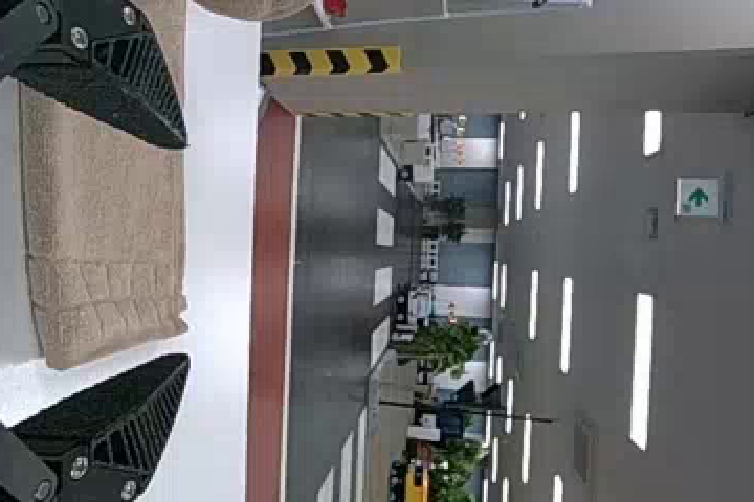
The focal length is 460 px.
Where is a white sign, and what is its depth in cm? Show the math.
Pixel: (696, 189)
Edge pixels: (698, 178), (698, 216)
Apparent size = 216 - 178 = 38 px
Actual size ≈ 22.5 cm
Depth = focal length · actual size / apparent size = 460 · 22.5 / 38 = 272.4 cm
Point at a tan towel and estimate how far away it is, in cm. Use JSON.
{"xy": [101, 180], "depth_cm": 32.5}
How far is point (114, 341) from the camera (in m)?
0.325
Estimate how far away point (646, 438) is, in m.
3.580
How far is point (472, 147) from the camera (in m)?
11.818
